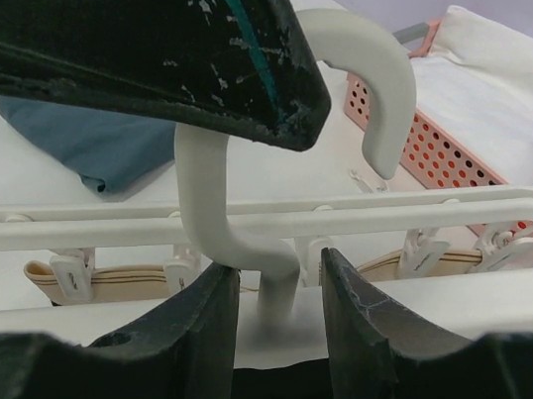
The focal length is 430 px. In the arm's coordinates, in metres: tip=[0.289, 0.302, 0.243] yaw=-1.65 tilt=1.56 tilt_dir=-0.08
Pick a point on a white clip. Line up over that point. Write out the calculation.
White clip: at (71, 262)
Spot straight below the gripper: (279, 255)
Error right in the image ≈ -0.093 m
Error up in the image ≈ 0.027 m
Image right, in the arm's axes = (cos(yaw), sin(yaw)) = (cos(-1.65), sin(-1.65)) = (-0.079, -0.997)
Image up, in the arm's axes = (-sin(yaw), cos(yaw)) = (0.997, -0.079)
Move = error right × image right + error up × image up = -0.093 × (-0.079, -0.997) + 0.027 × (0.997, -0.079) = (0.034, 0.091) m
Target = tip + move = (0.289, 0.302) + (0.034, 0.091) = (0.323, 0.393) m
Length of the move = √(0.034² + 0.091²) = 0.097 m
Already lined up (within 0.02 m)? 0.097 ≥ 0.02, so no
